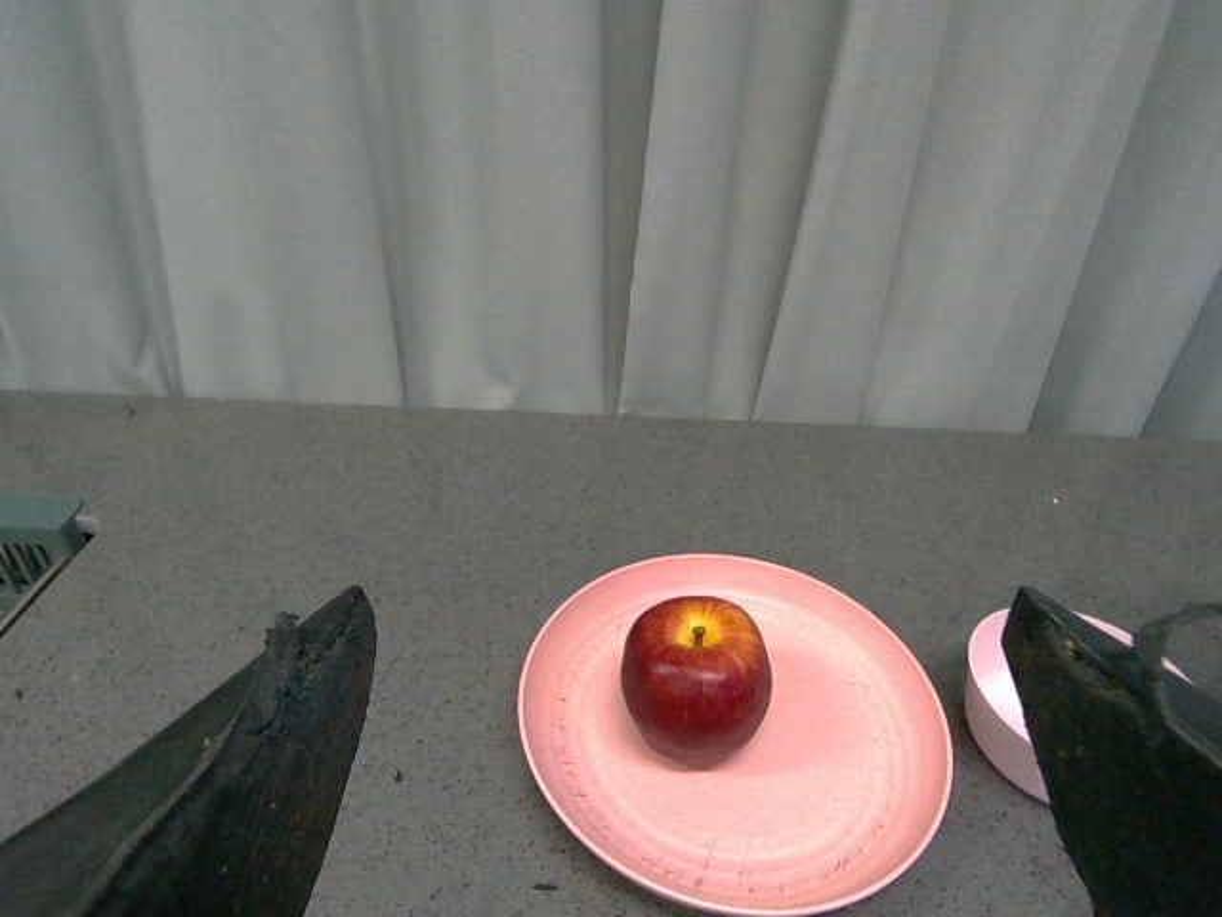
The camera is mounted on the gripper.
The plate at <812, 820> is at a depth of 376mm.
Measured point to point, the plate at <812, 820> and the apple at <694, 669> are 99mm apart.
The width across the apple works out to 74mm.
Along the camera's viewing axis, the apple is 365mm out.
